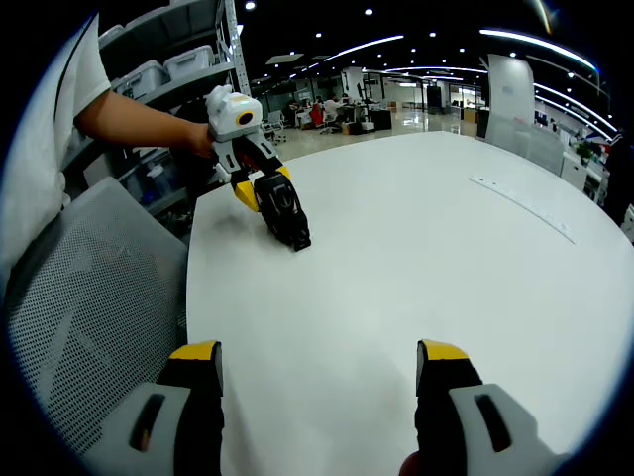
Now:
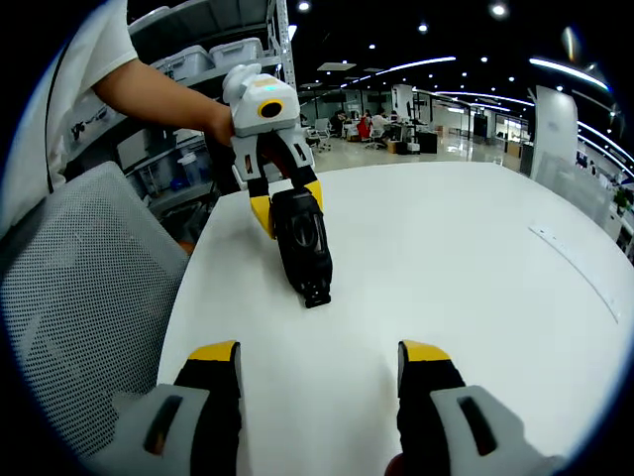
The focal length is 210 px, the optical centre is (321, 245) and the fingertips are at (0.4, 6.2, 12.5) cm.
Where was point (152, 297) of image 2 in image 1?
[164, 283]
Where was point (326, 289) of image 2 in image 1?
[306, 235]
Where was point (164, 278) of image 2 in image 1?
[172, 265]
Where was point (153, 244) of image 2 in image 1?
[156, 241]
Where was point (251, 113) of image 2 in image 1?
[231, 122]
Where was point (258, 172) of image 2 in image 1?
[238, 165]
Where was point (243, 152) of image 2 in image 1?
[223, 152]
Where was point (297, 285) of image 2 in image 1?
[285, 238]
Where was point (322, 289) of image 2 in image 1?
[303, 236]
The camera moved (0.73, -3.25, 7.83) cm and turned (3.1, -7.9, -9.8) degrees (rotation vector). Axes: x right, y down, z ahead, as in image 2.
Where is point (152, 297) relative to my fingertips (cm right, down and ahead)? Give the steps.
Same point in image 1: (164, 283)
Lens distortion: too large to triangulate
Estimated depth ≈ 18.7 cm
Right of the camera ≈ -20.4 cm
Down from the camera ≈ 6.3 cm
From the fingertips = (right, down, depth) - fingertips = (-20.4, 6.3, 18.7) - (0.4, 6.2, 12.5) = (-20.8, 0.1, 6.2) cm
Between the fingers? no
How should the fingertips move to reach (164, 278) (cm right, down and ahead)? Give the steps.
Same point in image 1: (172, 265)
Lens distortion: significant, but it mostly cancels in the depth
Corrected for the turn = (172, 265) rotated by (-3.1, 7.9, 9.8) degrees = (209, 253)
Shift in x = 209 - 164 = 45 px
Pixels from centre = 209 - 321 = -112 px
Depth = (focal length · move right - pixels from centre · move ahead) / shift = (210 · 0.73 - (-112) · 7.83) / 45 = (153.3 - (-876.96)) / 45 = 1030.26 / 45 = 22.9 cm
Right of the camera ≈ -21.5 cm
Down from the camera ≈ 4.5 cm
From the fingertips = (right, down, depth) - fingertips = (-21.5, 4.5, 22.9) - (0.4, 6.2, 12.5) = (-21.9, -1.7, 10.4) cm
Between the fingers? no
